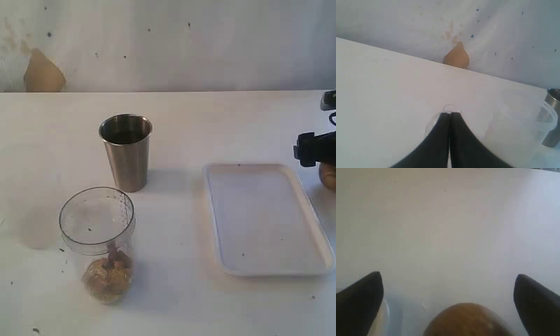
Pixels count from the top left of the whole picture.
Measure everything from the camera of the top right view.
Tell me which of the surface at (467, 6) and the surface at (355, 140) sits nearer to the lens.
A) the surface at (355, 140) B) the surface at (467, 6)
A) the surface at (355, 140)
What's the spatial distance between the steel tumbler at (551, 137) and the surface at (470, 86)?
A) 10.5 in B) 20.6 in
A) 10.5 in
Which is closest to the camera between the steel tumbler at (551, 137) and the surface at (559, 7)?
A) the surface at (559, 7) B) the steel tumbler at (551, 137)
B) the steel tumbler at (551, 137)
